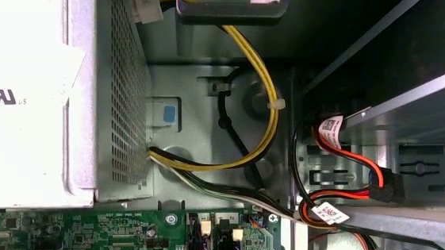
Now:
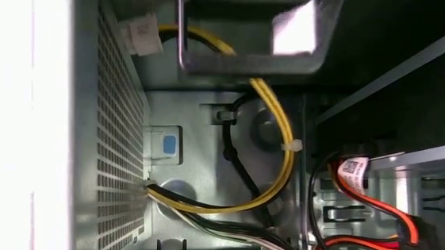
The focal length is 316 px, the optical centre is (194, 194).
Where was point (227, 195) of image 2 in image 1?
[222, 160]
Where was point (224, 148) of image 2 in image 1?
[219, 117]
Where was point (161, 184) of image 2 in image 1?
[162, 149]
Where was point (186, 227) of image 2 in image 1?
[184, 189]
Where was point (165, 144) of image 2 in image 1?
[165, 114]
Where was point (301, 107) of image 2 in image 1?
[290, 80]
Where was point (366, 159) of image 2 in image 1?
[341, 117]
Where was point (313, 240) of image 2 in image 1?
[299, 199]
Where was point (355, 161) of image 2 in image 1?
[333, 119]
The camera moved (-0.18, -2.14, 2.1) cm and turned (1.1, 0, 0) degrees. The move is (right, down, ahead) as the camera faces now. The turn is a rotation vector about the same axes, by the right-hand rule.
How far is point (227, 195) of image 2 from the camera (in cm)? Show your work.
Match in image 1: (222, 160)
Lens distortion: small
Corrected for the turn = (222, 160) rotated by (-1.1, 0, 0) degrees = (222, 166)
Disparity in y = 166 - 195 = -29 px
Pixels from centre = 166 - 194 = -28 px
Depth = (focal length · move down - pixels from centre · move ahead) / disparity = (316 · (-2.14) - (-28) · 2.1) / (-29) = (-676.24 - (-58.8)) / (-29) = -617.44 / (-29) = 21.3 cm
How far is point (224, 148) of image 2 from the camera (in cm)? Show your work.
Match in image 1: (219, 117)
Lens distortion: small
Corrected for the turn = (219, 117) rotated by (-1.1, 0, 0) degrees = (219, 123)
Disparity in y = 123 - 148 = -25 px
Pixels from centre = 123 - 194 = -71 px
Depth = (focal length · move down - pixels from centre · move ahead) / disparity = (316 · (-2.14) - (-71) · 2.1) / (-25) = (-676.24 - (-149.1)) / (-25) = -527.14 / (-25) = 21.1 cm
